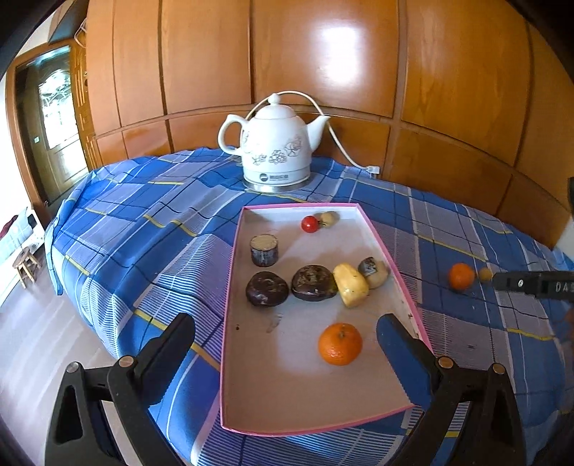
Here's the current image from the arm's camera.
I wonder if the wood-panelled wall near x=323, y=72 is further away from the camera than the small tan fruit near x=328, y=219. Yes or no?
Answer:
Yes.
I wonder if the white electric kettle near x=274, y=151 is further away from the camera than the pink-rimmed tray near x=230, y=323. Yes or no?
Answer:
Yes.
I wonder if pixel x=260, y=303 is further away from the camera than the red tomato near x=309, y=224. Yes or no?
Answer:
No.
